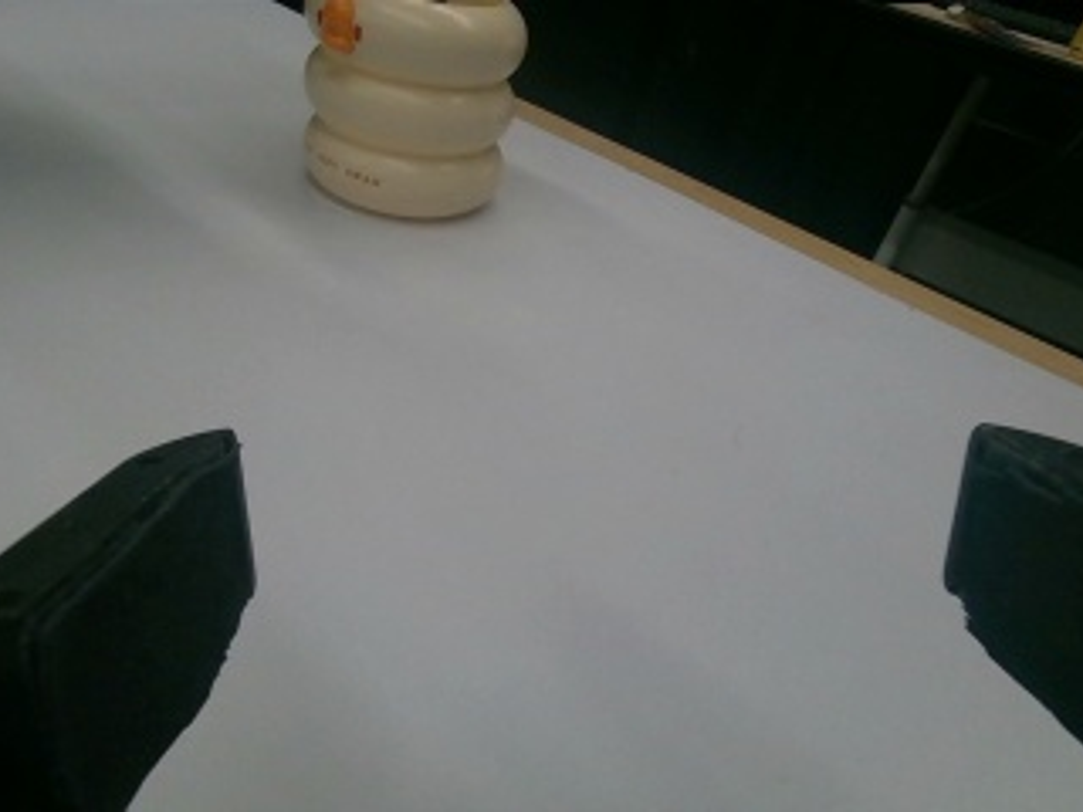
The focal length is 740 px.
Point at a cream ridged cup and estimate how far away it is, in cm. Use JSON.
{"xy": [411, 62], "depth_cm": 31.7}
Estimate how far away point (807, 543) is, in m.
0.244
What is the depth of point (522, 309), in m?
0.324
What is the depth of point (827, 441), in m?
0.293
